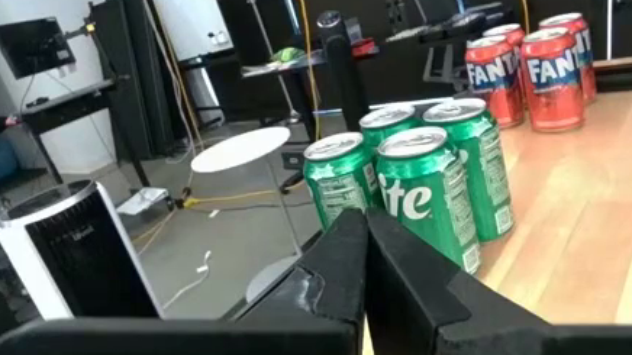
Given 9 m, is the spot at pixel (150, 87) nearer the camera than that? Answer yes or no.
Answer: Yes.
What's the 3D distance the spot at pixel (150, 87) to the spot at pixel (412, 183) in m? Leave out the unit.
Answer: 4.83
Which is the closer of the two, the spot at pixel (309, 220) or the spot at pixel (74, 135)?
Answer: spot at pixel (309, 220)
